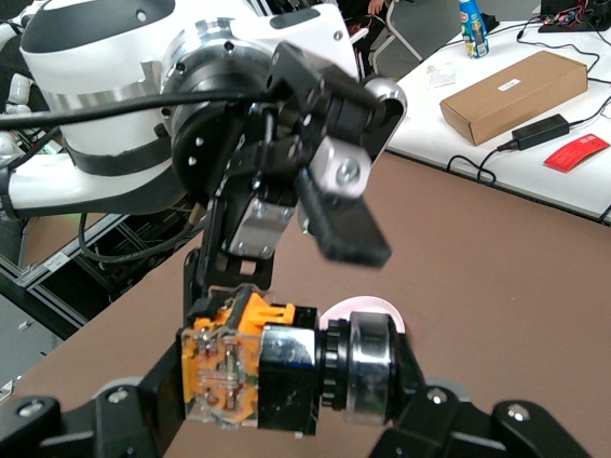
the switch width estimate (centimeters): 1.8
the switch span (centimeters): 3.1
